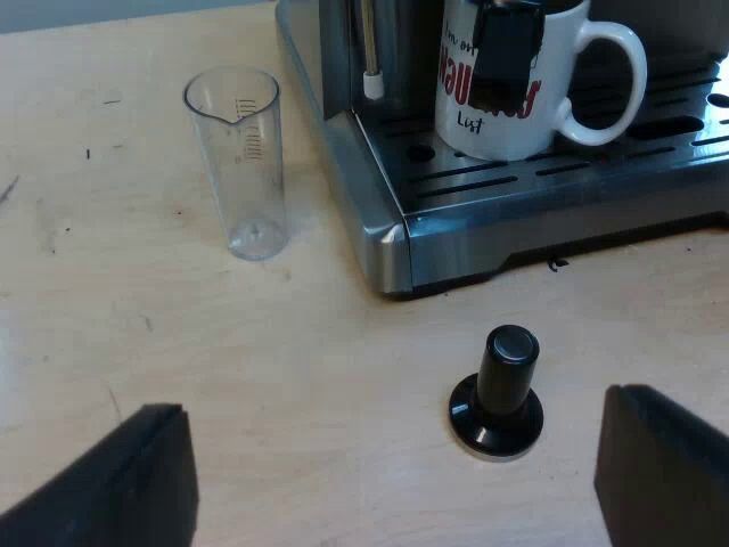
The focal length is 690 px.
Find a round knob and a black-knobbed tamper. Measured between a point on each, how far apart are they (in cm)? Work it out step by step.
Round knob: at (513, 347), depth ≈ 32.1 cm
Black-knobbed tamper: at (494, 409), depth ≈ 34.6 cm
Gap across the image ≈ 3.4 cm
Depth gap = 34.6 - 32.1 = 2.5 cm
Total distance = √(gap across the image² + depth gap²) = √(3.4² + 2.5²) = 4.2 cm
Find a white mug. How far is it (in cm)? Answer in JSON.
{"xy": [486, 136], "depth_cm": 41.7}
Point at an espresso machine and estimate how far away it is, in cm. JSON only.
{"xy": [436, 217], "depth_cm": 39.7}
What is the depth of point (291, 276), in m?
0.440
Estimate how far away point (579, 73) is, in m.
0.495
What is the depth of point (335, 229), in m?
0.469
